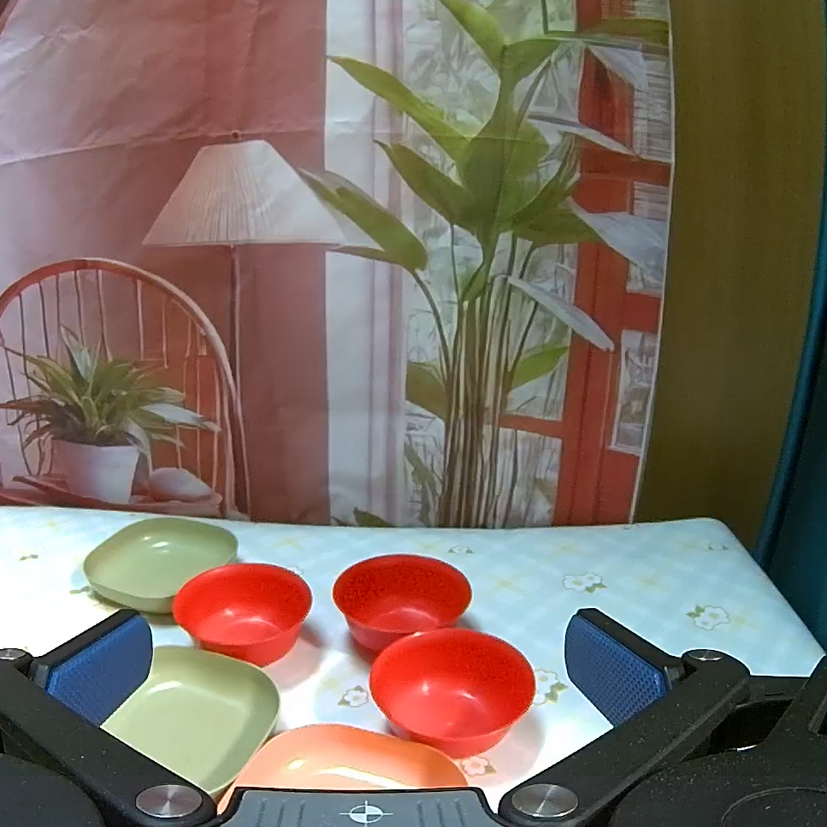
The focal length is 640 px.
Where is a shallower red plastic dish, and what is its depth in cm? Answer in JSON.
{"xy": [390, 597], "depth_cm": 58.1}
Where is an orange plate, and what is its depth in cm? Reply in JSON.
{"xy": [328, 755], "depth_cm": 40.3}
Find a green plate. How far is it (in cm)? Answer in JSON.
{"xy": [138, 570], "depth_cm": 65.1}
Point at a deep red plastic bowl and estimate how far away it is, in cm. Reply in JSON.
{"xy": [452, 689], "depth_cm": 47.8}
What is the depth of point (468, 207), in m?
0.664
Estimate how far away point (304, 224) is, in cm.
69.3
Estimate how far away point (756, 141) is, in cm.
60.4
